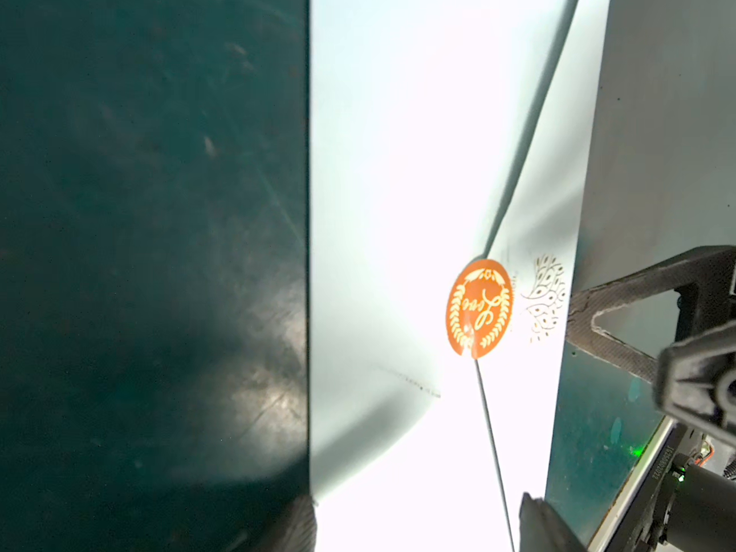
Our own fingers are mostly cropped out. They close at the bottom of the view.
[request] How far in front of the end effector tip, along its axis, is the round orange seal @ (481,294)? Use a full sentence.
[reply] Only counting the approach direction, the round orange seal @ (481,294) is forward of the fingertip plane by 51 millimetres.
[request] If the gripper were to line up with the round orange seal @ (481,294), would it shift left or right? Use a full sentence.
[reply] In this image, the round orange seal @ (481,294) sits on the gripper's right.
